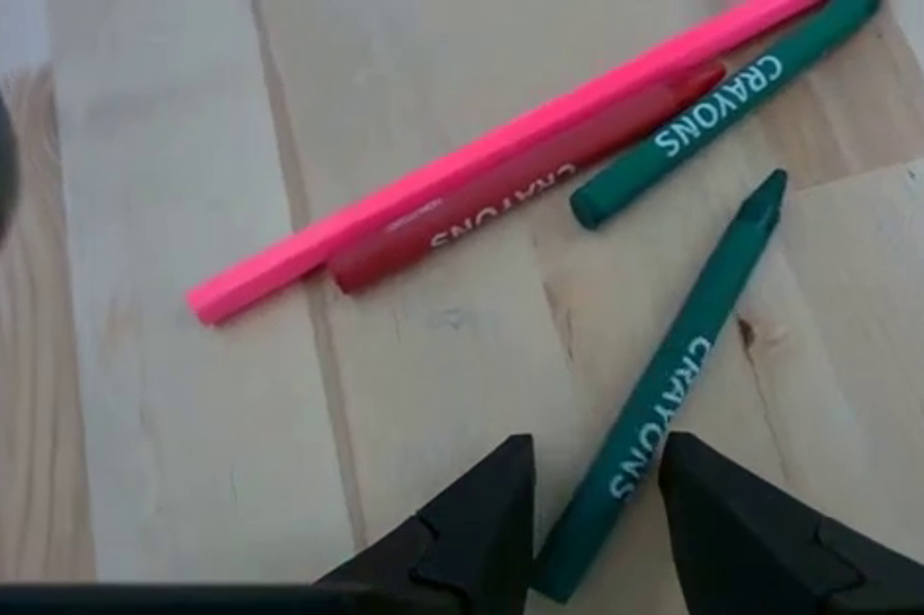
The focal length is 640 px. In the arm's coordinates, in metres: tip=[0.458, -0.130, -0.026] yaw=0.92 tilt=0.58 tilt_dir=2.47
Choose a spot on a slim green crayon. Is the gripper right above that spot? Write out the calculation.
Slim green crayon: at (660, 414)
Spot straight below the gripper: (604, 469)
Error right in the image ≈ 0.004 m
Error up in the image ≈ 0.005 m
Image right, in the arm's axes = (cos(yaw), sin(yaw)) = (cos(0.92), sin(0.92)) = (0.606, 0.796)
Image up, in the arm's axes = (-sin(yaw), cos(yaw)) = (-0.796, 0.606)
Move = error right × image right + error up × image up = 0.004 × (0.606, 0.796) + 0.005 × (-0.796, 0.606) = (-0.002, 0.006) m
New position = tip + move = (0.458, -0.130) + (-0.002, 0.006) = (0.456, -0.124) m
Length of the move = √((-0.002)² + 0.006²) = 0.006 m
Lined up (within 0.02 m)? 0.006 < 0.02, so yes
